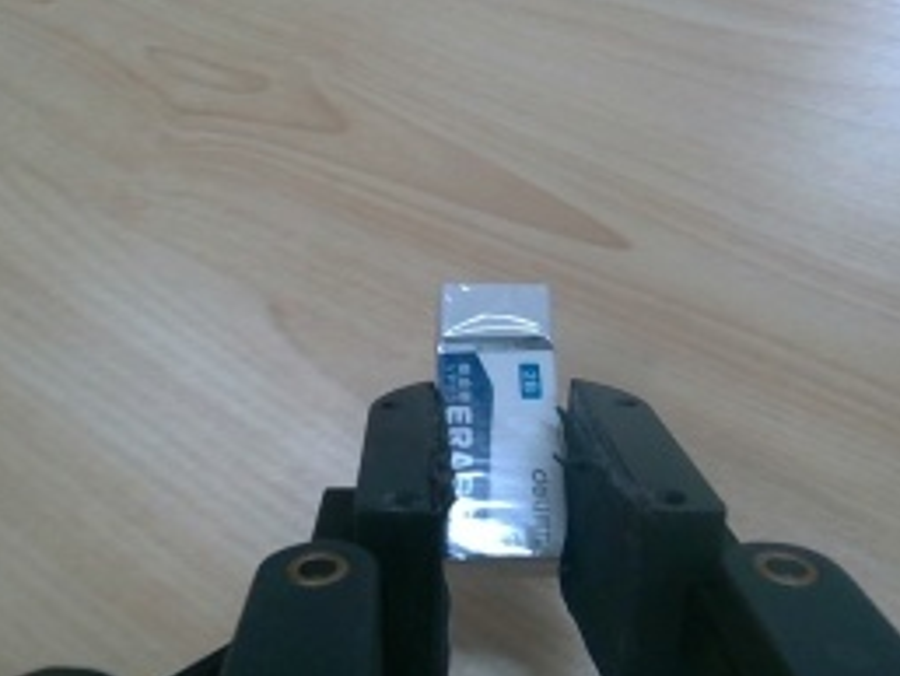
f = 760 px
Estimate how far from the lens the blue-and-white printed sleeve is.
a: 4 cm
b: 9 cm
b: 9 cm
